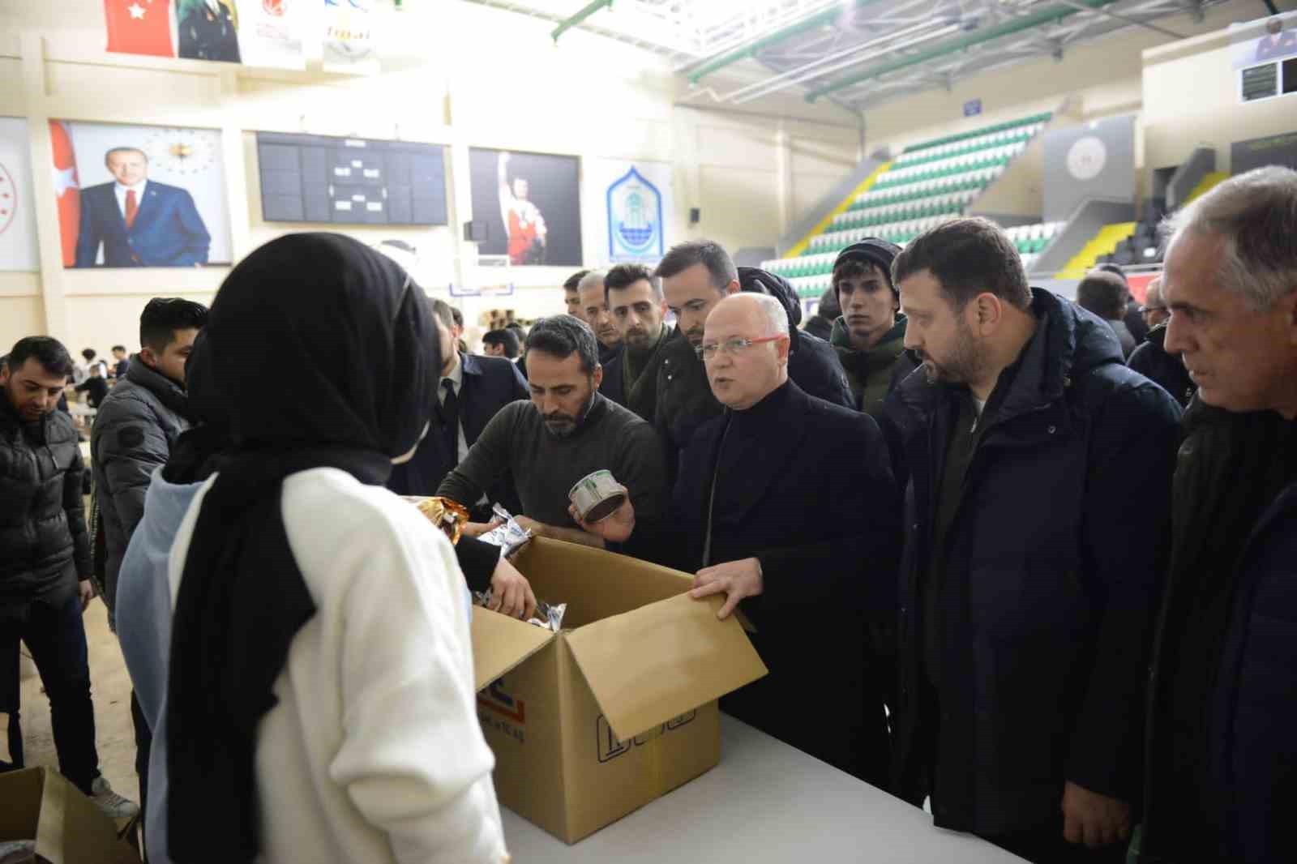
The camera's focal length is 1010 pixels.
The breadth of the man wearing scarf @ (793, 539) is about 47 centimetres.
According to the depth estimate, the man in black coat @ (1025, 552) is 166 centimetres from the camera.
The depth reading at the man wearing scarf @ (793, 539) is 205 centimetres.
